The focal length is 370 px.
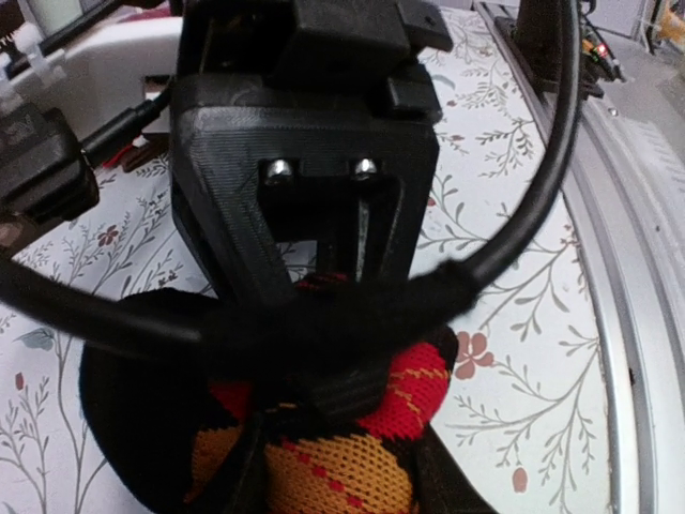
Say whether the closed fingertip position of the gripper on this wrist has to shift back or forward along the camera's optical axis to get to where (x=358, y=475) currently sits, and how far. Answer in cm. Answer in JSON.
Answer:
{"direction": "back", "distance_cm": 2.9}

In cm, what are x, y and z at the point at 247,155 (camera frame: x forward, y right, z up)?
(6.8, -1.8, 1.9)

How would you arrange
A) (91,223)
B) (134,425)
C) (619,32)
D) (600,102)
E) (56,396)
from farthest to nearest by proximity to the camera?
(619,32) > (600,102) > (91,223) > (56,396) > (134,425)

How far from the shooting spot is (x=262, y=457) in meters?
0.070

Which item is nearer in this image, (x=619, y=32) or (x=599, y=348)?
(x=599, y=348)

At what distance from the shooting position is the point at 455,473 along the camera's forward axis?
0.203ft

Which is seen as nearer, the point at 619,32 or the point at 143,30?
the point at 143,30

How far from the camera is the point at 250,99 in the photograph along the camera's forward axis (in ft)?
0.226

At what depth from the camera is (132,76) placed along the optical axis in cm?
7.4

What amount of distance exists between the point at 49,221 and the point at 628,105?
0.392m

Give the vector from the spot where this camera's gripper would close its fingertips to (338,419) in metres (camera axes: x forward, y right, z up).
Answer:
(-0.020, 0.000, 0.015)

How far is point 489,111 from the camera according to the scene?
0.224 metres

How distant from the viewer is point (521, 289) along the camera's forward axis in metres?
0.138

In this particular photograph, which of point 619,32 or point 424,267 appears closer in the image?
point 424,267

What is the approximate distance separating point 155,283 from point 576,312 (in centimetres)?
18.3

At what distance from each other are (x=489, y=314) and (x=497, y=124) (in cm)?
14.2

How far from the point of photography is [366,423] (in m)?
0.074

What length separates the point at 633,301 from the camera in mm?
128

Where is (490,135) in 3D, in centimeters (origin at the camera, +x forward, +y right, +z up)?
(20.6, 9.5, 7.2)

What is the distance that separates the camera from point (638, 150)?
0.641 feet

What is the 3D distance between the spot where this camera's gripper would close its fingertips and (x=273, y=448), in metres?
0.028

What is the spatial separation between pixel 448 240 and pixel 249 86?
11.4 cm

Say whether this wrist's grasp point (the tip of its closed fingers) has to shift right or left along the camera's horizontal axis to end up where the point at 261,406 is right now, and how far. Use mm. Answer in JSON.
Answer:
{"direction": "left", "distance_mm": 19}

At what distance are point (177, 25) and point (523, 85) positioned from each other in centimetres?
27.8

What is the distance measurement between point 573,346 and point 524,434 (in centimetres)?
4.2

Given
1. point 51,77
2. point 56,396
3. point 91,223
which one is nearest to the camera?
point 51,77

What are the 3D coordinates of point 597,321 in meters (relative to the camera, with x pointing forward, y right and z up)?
(0.125, 0.109, -0.029)
